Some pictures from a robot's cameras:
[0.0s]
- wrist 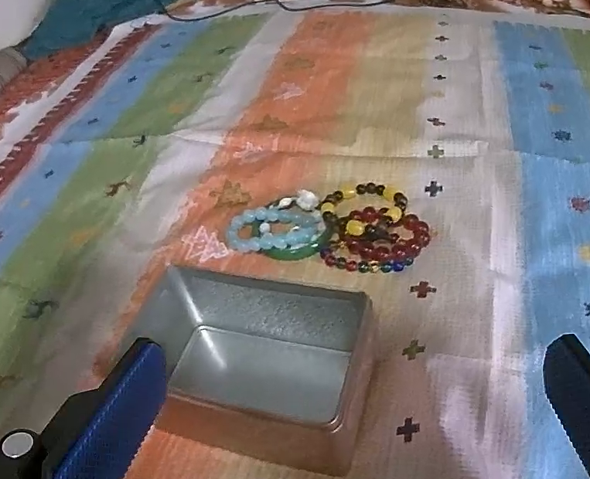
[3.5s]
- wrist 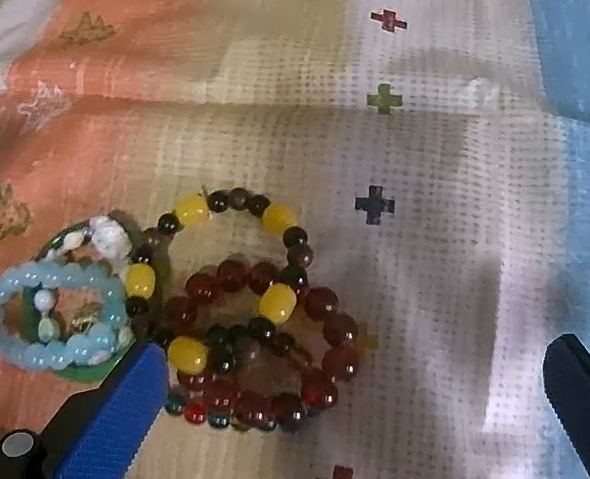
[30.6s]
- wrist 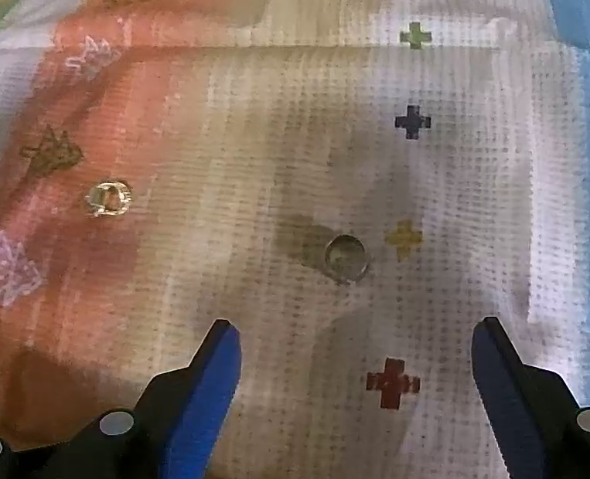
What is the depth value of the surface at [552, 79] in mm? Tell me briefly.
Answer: About 198 millimeters.
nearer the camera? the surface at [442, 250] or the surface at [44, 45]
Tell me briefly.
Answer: It's the surface at [442, 250].
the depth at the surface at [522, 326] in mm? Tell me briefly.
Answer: 167 millimeters or so.
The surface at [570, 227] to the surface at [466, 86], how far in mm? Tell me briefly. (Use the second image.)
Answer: ~83 millimeters
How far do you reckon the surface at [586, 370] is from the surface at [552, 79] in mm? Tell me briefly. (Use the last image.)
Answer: Approximately 138 millimeters.
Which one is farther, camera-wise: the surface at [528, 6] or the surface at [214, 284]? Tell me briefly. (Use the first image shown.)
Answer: The surface at [528, 6], it's more distant.
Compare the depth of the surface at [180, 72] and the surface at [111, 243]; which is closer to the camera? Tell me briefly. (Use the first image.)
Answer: That would be the surface at [111, 243].
